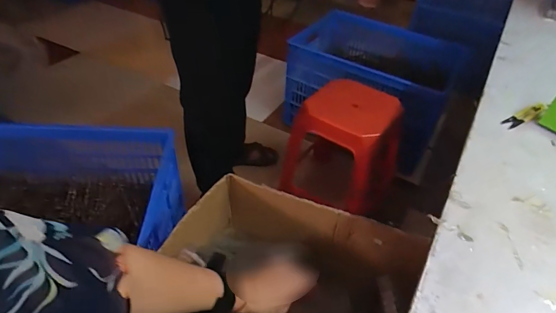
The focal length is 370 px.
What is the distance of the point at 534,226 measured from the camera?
42.8cm

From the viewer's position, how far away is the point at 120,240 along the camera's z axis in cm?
34.9

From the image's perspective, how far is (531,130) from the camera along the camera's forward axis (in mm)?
582

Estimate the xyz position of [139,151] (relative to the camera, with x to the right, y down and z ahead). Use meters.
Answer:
(-0.381, -0.013, 1.044)

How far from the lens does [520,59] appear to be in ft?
2.501

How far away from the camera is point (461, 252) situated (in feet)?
1.309

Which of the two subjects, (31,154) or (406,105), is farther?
(406,105)

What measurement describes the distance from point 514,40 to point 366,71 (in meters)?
0.506

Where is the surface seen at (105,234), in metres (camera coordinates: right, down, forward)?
(-0.153, 0.071, 0.335)

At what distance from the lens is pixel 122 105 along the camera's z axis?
1.767 metres

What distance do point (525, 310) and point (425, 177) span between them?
1.138 metres

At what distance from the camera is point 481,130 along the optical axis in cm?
56.4

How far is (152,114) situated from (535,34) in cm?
145.9

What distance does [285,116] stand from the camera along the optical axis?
5.185ft

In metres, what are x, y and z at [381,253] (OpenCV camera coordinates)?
(0.204, 0.192, 0.707)

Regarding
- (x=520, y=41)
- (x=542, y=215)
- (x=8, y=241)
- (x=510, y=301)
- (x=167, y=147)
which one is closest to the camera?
(x=8, y=241)

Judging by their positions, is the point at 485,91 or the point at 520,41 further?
the point at 520,41

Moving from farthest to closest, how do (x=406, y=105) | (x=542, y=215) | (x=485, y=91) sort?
(x=406, y=105), (x=485, y=91), (x=542, y=215)

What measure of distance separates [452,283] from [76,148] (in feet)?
3.321

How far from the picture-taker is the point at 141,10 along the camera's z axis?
2.243 m

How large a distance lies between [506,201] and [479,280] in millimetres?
138

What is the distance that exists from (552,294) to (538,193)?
0.155 metres

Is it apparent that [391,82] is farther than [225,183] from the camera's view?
Yes
